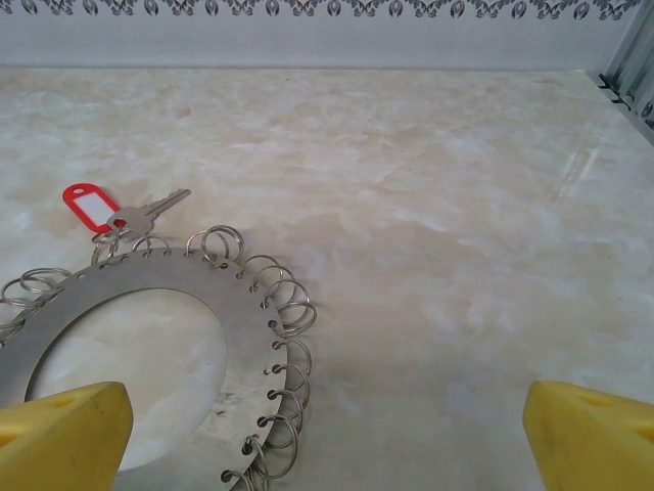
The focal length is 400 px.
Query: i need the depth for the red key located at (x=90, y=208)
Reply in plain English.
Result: It's 0.248 metres away.
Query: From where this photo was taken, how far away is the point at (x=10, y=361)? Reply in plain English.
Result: Close to 0.185 metres.
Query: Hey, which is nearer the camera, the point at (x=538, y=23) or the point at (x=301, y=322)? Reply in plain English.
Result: the point at (x=301, y=322)
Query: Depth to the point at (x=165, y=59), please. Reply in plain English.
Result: It's roughly 0.416 metres from the lens.
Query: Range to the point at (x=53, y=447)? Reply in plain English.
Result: The camera is 0.070 metres from the point at (x=53, y=447).
